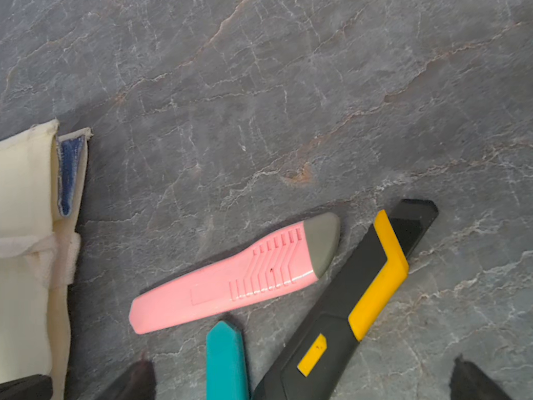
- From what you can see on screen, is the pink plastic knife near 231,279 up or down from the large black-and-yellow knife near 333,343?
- up
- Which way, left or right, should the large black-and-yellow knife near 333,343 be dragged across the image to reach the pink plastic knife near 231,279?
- left
